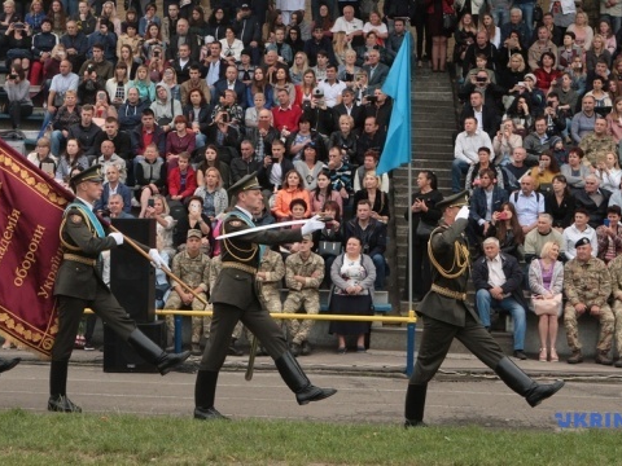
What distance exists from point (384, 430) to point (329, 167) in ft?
29.0

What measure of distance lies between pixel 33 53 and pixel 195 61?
280 cm

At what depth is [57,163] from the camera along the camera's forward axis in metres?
21.1

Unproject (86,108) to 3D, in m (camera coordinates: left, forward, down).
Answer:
(3.23, 21.80, -1.80)

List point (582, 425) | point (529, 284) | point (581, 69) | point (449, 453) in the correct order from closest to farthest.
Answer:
point (449, 453)
point (582, 425)
point (529, 284)
point (581, 69)

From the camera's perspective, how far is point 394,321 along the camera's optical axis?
16978 millimetres

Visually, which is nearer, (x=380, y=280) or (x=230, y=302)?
(x=230, y=302)

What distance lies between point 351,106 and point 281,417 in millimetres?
9427

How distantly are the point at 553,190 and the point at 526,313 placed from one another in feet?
6.85

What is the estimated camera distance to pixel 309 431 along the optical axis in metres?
11.8

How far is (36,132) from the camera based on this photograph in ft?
77.4

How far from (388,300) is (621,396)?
188 inches

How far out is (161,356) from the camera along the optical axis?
13.2 m

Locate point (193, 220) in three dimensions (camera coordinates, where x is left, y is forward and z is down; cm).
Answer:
(147, 1903, -15)

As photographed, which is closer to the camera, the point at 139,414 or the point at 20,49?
the point at 139,414

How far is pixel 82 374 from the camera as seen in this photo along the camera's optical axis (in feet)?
52.9

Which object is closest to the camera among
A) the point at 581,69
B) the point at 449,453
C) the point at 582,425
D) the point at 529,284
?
the point at 449,453

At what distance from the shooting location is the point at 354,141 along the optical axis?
21.3 meters

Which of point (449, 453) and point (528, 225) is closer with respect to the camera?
point (449, 453)

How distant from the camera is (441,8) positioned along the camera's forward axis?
81.0 feet

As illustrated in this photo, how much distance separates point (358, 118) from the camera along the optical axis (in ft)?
71.7

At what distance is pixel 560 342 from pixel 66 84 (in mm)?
9310

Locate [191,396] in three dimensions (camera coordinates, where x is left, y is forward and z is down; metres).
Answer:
(1.15, 14.51, 1.57)
